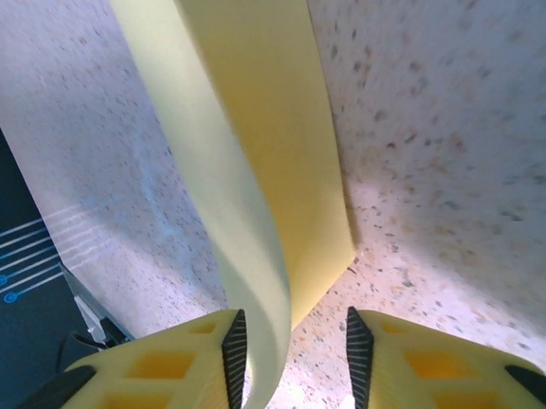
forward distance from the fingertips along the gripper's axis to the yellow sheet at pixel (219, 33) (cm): 4
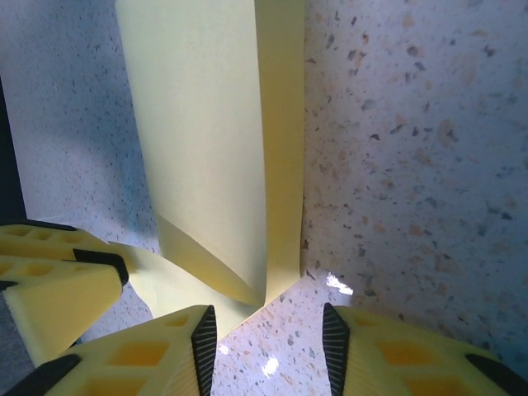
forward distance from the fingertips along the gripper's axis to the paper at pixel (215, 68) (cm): 4
